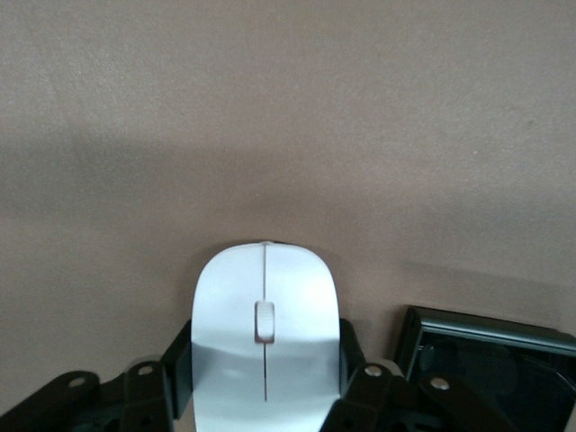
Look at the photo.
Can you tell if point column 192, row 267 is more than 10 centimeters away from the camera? yes
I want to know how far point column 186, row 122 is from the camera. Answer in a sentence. The range from the camera to point column 186, row 122 is 13.5 centimeters.
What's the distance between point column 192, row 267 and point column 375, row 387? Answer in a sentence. The vector from point column 192, row 267 to point column 375, row 387 has a length of 8.4 centimeters.
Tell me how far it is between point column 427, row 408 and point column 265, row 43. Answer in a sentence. Point column 427, row 408 and point column 265, row 43 are 13.4 centimeters apart.
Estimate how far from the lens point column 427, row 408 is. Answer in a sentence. Point column 427, row 408 is at a depth of 10.1 centimeters.
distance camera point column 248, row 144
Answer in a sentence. Along the camera's viewing axis, point column 248, row 144 is 13.6 centimeters out.
